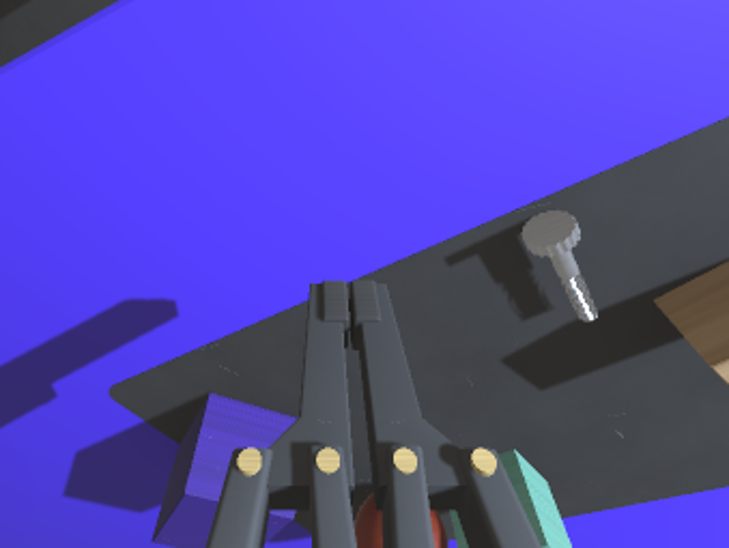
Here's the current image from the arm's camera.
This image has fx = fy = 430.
Q1. Calculate the distance from the bolt at (555, 239) to the surface at (570, 278).
A1. 0.026 metres.

Q2. For the log: distance between the surface at (31, 194) and the box at (209, 469)?
A2. 0.154 metres.

Q3. The box at (209, 469) is it farther from camera than the bolt at (555, 239)?
A3. Yes.

Q4. Can you estimate how far the surface at (603, 125) is from the surface at (186, 392)?
A4. 0.239 metres.

Q5. Give me the range from the camera to the surface at (618, 265).
A5. 0.199 metres.

